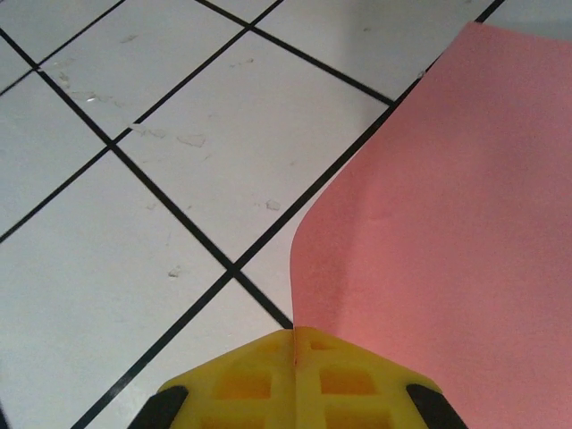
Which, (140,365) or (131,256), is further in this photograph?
(131,256)

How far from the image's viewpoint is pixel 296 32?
188 millimetres

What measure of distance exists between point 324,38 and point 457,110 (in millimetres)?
78

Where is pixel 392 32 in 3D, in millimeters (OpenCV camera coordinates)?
(53, -92, 174)

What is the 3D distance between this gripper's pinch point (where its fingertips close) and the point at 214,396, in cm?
3.3

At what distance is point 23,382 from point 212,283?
0.273ft

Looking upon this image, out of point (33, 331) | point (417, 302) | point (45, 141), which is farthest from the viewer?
point (45, 141)

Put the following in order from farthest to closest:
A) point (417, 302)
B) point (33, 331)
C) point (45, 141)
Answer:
point (45, 141), point (33, 331), point (417, 302)

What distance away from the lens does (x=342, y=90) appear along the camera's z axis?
0.542 feet

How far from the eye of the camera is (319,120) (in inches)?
6.34

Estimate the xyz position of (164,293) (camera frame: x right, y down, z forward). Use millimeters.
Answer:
(-48, 30, 141)

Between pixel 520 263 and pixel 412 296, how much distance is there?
0.126ft

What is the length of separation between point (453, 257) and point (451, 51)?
3.96 inches

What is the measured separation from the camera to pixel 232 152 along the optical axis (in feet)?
0.535

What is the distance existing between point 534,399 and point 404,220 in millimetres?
67

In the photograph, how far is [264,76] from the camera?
0.179m

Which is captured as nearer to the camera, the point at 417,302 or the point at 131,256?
the point at 417,302

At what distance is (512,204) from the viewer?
0.420 ft

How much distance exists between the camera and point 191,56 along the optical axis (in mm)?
197

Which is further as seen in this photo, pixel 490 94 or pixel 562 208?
pixel 490 94

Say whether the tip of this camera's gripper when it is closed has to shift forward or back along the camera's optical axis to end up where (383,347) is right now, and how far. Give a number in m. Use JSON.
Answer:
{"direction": "forward", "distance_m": 0.023}

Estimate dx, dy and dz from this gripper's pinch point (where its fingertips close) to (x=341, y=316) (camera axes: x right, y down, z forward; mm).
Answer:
(17, 0, 29)

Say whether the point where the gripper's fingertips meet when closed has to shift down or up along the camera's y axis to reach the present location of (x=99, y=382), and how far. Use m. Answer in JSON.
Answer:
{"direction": "down", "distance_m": 0.027}

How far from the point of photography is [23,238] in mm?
167

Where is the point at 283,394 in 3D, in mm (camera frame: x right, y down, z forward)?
(0, 31, 61)

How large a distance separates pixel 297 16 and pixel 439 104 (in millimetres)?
96

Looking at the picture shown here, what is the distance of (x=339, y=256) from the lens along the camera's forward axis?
13.2 cm
